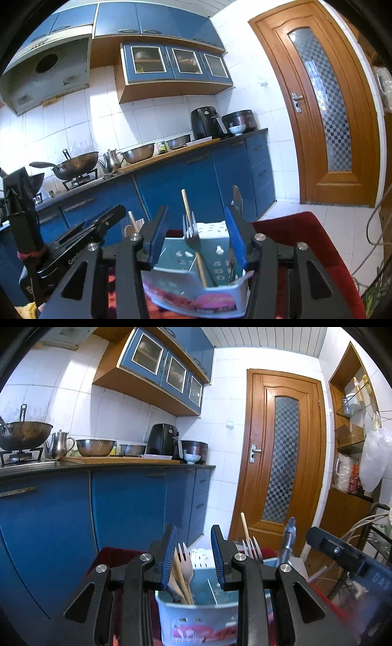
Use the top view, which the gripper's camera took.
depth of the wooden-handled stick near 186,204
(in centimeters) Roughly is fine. 22 centimeters
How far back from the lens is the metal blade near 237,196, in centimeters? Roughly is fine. 17 centimeters
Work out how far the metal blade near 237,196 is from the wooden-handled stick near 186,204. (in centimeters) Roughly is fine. 8 centimeters
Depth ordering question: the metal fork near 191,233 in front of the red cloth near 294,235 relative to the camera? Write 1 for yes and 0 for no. 1
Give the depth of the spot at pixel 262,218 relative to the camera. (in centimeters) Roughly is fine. 130 centimeters
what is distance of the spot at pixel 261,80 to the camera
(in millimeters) 1175 millimeters
